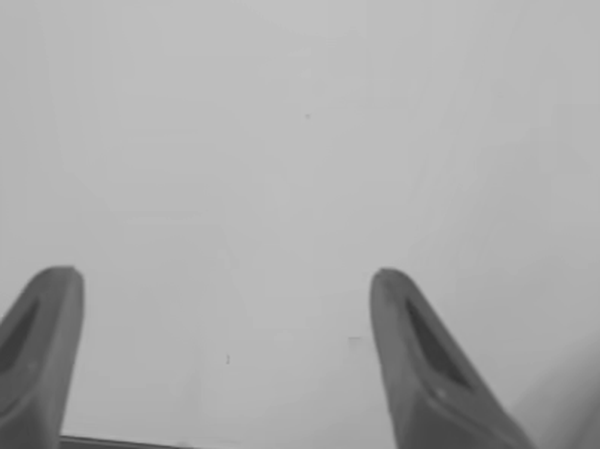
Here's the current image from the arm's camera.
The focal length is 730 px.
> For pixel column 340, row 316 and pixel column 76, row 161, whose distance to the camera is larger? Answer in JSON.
{"result": "pixel column 340, row 316"}
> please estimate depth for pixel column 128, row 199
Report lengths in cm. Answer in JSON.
{"result_cm": 62.3}
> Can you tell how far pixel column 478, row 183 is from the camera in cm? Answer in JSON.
{"result_cm": 67.2}
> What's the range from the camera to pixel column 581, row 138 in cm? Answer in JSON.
{"result_cm": 66.8}
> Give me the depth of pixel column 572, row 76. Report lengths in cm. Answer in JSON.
{"result_cm": 64.1}
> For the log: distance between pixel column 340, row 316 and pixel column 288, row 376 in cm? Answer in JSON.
{"result_cm": 8.7}
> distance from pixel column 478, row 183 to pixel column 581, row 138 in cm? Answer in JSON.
{"result_cm": 9.6}
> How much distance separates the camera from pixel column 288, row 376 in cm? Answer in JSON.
{"result_cm": 73.5}
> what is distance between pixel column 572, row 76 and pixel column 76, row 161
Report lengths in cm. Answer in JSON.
{"result_cm": 42.9}
